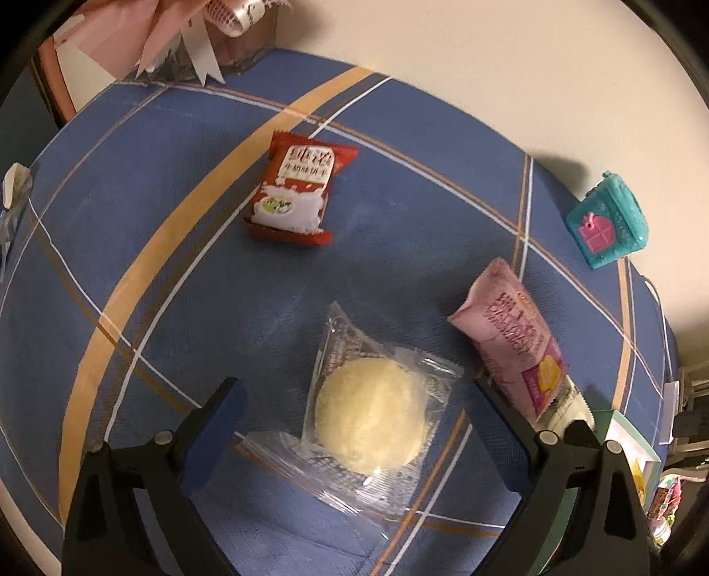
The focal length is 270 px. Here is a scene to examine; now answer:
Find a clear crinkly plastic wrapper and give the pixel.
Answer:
[370,425]

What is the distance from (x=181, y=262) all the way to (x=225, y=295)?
0.132ft

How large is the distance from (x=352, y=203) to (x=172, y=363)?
6.03 inches

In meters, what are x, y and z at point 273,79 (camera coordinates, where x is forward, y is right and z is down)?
(0.212, -0.087, -0.244)

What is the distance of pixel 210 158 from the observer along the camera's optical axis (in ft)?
0.557

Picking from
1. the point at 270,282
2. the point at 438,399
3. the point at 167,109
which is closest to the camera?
the point at 438,399

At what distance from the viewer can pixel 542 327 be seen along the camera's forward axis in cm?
13.8

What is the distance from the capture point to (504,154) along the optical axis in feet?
0.771

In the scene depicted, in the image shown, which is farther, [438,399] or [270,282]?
[270,282]

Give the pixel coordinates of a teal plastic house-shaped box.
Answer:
[609, 221]

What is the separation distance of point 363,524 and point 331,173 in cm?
21.6

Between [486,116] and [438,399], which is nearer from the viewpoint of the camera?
[438,399]

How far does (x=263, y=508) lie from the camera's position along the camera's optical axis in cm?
11.4

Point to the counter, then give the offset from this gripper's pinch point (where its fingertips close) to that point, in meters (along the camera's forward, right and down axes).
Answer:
(132, 212), offset (0.016, -0.166, -0.104)

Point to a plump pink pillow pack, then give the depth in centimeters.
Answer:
(509,336), 13.1 centimeters

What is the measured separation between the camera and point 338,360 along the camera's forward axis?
0.120 meters

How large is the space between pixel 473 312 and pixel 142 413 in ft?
0.653

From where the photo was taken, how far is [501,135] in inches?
9.81

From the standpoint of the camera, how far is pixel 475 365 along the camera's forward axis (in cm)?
15.9

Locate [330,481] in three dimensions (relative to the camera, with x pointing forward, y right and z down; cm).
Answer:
(12.7, -1.3, 9.8)

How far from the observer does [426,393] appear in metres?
0.114
